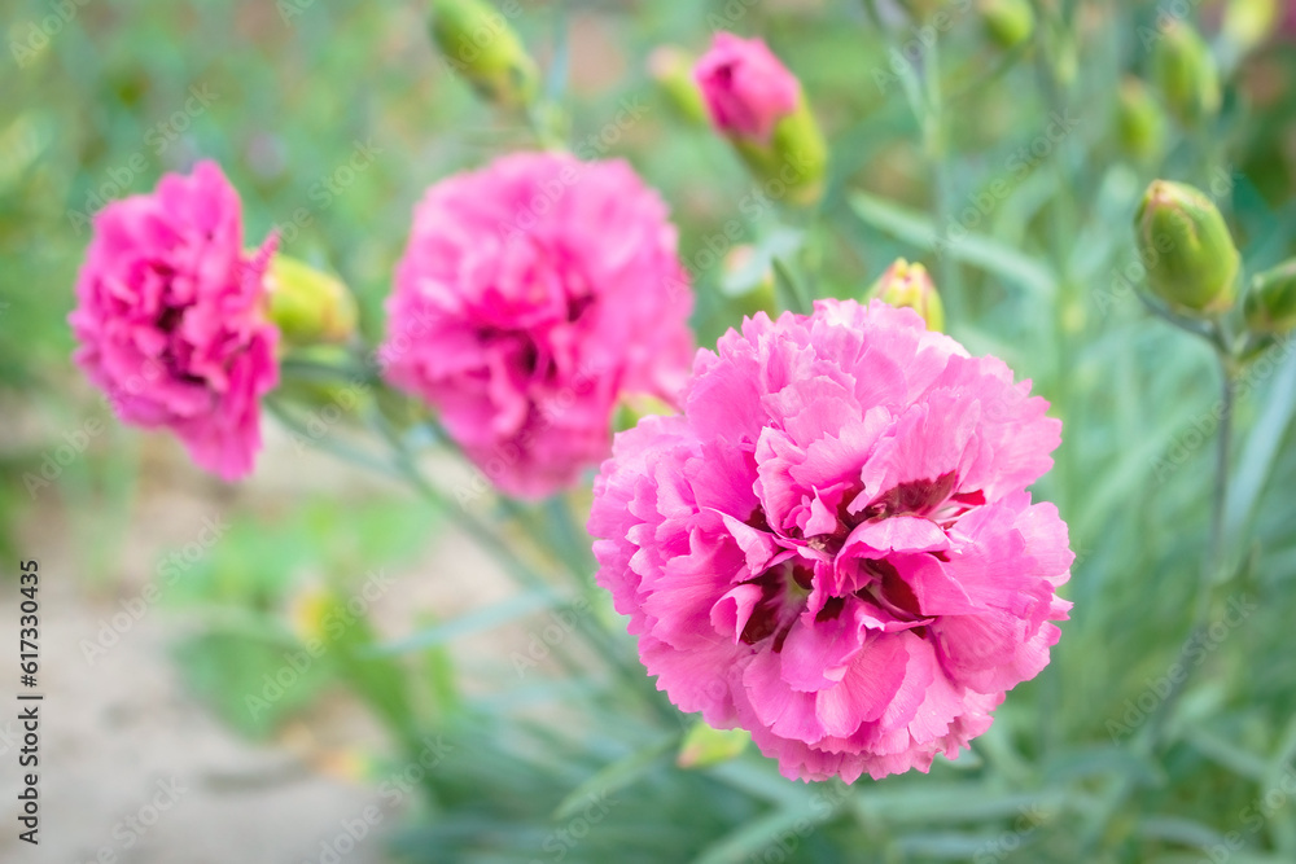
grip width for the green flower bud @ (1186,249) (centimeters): 1.0
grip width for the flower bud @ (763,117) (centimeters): 1.1
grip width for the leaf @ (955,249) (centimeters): 0.4
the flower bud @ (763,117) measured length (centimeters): 2.5
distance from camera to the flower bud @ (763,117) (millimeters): 208
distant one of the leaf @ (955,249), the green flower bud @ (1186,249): leaf
